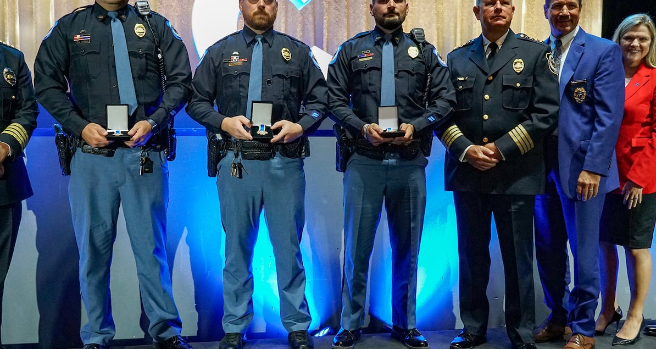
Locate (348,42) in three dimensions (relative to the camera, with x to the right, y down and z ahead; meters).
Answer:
(0.10, -0.69, 3.12)

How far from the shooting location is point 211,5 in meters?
5.02

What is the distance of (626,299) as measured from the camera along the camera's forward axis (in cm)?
378

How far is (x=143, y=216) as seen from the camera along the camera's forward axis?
111 inches

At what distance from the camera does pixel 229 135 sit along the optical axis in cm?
288

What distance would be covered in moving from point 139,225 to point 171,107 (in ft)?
1.88

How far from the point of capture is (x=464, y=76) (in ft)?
9.84

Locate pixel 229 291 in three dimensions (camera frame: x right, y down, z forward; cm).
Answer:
(-48, 57, 293)

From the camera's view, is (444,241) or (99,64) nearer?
(99,64)

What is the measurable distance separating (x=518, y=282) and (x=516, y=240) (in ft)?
0.69

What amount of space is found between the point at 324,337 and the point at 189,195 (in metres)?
1.07

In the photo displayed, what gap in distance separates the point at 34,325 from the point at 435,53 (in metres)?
2.55

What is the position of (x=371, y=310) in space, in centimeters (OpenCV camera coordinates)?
(25, 78, 350)

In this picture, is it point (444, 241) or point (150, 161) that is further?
point (444, 241)

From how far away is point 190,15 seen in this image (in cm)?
559

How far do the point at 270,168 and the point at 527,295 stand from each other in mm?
1408

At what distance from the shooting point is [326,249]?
345cm

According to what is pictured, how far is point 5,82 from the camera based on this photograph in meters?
2.75

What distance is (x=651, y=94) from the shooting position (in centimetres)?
305

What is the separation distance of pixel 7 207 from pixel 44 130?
544 mm
